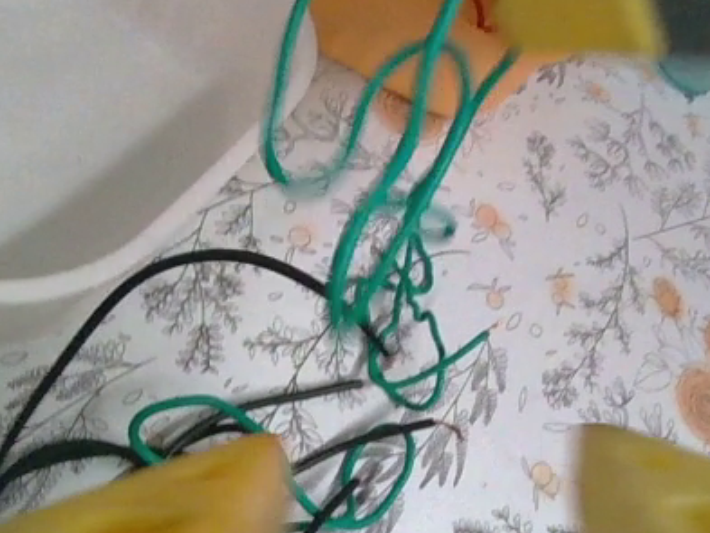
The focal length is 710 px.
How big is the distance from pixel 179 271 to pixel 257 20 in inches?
3.77

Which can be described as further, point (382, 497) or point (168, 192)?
point (168, 192)

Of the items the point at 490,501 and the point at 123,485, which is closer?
the point at 123,485

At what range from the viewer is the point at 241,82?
0.281 meters

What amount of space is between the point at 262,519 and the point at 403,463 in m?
0.185

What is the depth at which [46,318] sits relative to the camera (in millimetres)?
214

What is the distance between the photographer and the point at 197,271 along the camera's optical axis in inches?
10.24

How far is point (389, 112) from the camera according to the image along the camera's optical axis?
330mm

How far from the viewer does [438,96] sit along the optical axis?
0.321 metres

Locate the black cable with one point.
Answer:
[58, 365]

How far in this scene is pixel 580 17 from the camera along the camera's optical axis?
13.9 centimetres

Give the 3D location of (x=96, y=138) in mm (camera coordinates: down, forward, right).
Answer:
(-48, 266, -95)

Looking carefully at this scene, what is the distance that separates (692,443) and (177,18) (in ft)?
0.944

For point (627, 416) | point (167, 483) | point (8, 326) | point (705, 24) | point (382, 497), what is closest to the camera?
point (167, 483)

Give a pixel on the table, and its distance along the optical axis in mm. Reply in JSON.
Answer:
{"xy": [611, 224], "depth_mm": 354}

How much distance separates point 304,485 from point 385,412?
4.0cm

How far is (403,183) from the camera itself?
315mm

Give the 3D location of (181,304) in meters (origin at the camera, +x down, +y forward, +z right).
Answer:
(0.013, 0.252, -0.060)

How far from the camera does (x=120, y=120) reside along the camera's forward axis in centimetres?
27.3
